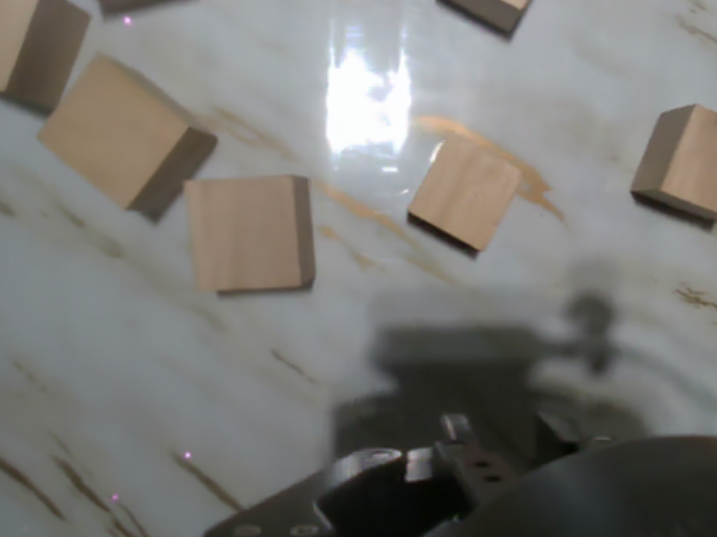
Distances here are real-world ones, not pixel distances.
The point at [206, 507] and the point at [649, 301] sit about 31 cm from each other.
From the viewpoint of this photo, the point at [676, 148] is 37 cm away.
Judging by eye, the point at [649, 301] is 42 cm from the camera.
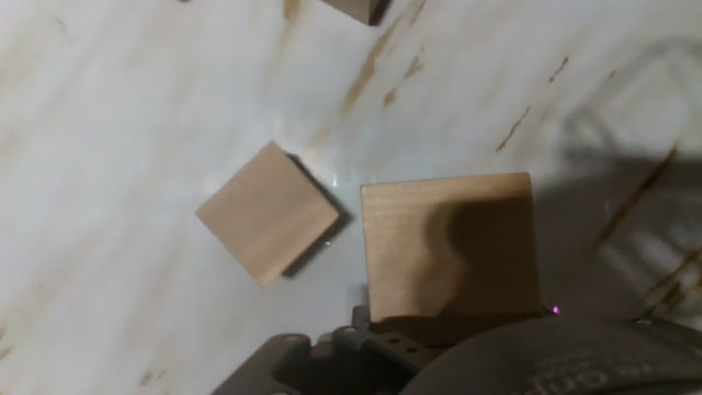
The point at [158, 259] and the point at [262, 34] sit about 17 cm from each other.
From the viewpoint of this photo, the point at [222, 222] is 28 cm away.
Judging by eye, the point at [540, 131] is 35 cm from the camera.
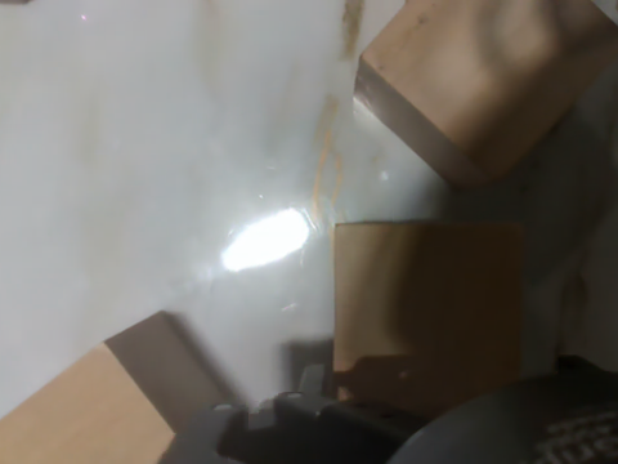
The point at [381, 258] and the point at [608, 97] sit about 13 cm from each other.
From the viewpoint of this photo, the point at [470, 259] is 18 cm away.
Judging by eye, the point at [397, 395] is 18 cm from the camera.
